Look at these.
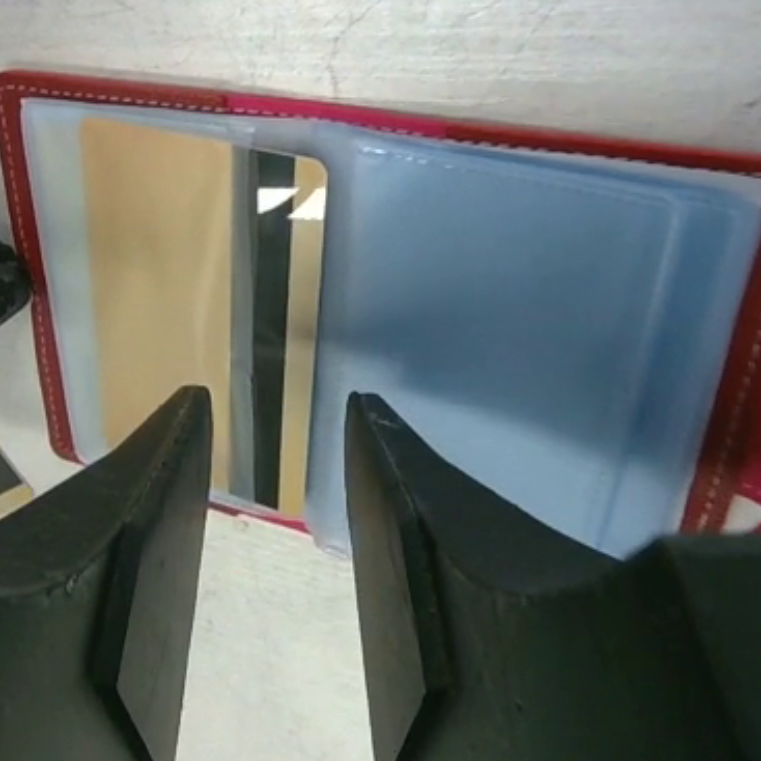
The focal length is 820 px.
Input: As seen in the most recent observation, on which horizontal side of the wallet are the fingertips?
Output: left
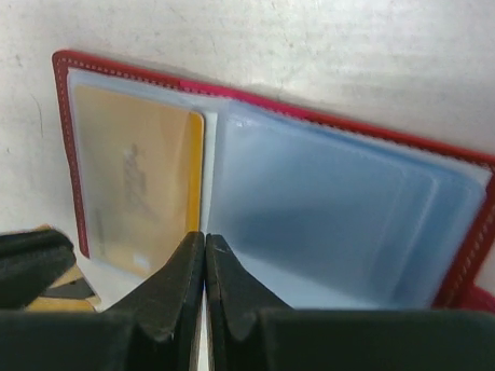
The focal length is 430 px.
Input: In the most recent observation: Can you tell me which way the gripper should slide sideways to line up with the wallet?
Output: right
